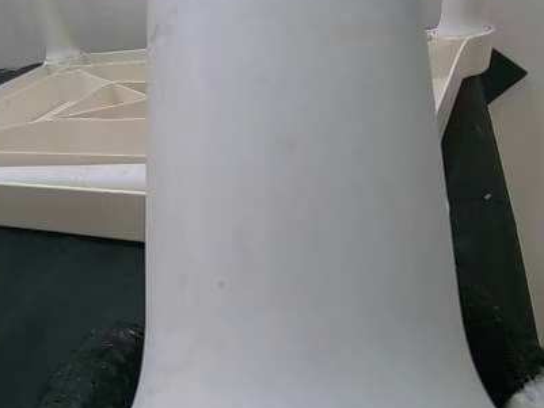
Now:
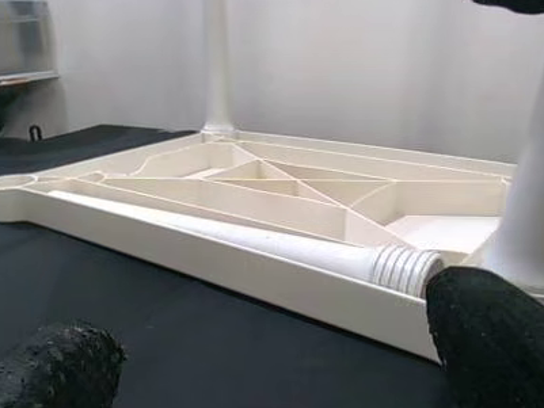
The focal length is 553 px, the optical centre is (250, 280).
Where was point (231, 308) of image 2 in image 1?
[105, 257]
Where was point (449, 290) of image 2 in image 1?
on the gripper
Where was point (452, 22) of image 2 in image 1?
out of view
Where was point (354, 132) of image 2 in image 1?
hidden
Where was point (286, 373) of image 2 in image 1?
hidden
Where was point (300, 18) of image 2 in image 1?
out of view
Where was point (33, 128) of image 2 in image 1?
out of view
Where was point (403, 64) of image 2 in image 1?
out of view
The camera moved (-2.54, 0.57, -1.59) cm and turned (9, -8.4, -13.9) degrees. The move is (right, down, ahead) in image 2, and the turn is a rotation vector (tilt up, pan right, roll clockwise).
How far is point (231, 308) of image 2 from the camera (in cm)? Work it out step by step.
Match in image 1: (105, 257)
Lens distortion: small
Corrected for the turn = (105, 257) rotated by (-9, 8.4, 13.9) degrees = (187, 319)
Parallax in x = 187 - 231 = -44 px
Pixels from centre = 187 - 250 = -63 px
Depth = (focal length · move right - pixels from centre · move ahead) / parallax = (553 · (-2.54) - (-63) · (-1.59)) / (-44) = (-1404.62 - 100.17) / (-44) = -1504.79 / (-44) = 34.2 cm
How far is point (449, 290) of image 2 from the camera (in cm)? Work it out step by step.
Match in image 1: it moves with the camera, so can't triangulate
Estimated depth ≈ 9.1 cm
